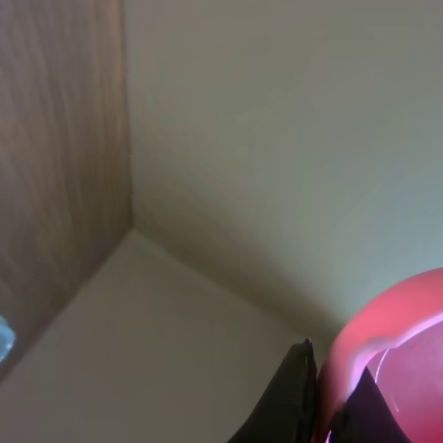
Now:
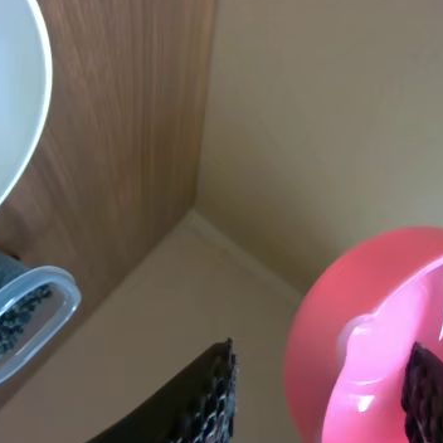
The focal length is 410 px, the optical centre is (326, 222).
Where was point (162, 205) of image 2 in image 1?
[97, 231]
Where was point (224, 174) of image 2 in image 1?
[157, 196]
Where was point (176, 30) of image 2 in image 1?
[86, 81]
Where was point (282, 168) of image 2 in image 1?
[209, 190]
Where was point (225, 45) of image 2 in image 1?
[139, 86]
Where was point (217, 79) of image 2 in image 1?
[135, 114]
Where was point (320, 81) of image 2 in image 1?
[228, 117]
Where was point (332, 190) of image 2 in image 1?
[256, 209]
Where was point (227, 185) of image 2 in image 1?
[161, 206]
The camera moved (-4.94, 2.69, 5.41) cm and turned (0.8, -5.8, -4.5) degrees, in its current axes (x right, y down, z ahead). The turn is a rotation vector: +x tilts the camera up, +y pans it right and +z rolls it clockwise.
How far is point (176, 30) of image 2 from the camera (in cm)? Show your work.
In image 1: (86, 81)
Lens distortion: small
Without the rotation = (86, 81) rotated by (-0.8, 5.8, 4.5) degrees = (150, 78)
Parallax in y = 78 - 30 = 48 px
Pixels from centre = 78 - 222 = -144 px
Depth = (focal length * move down - pixels from centre * move ahead) / parallax = (410 * 2.69 - (-144) * 5.41) / 48 = (1102.9 - (-779.04)) / 48 = 1881.94 / 48 = 39.2 cm
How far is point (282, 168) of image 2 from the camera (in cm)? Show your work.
In image 1: (209, 190)
Lens distortion: small
Without the rotation = (209, 190) rotated by (-0.8, 5.8, 4.5) degrees = (255, 189)
Parallax in x = 255 - 282 = -27 px
Pixels from centre = 255 - 326 = -71 px
Depth = (focal length * move right - pixels from centre * move ahead) / parallax = (410 * (-4.94) - (-71) * 5.41) / (-27) = (-2025.4 - (-384.11)) / (-27) = -1641.29 / (-27) = 60.8 cm
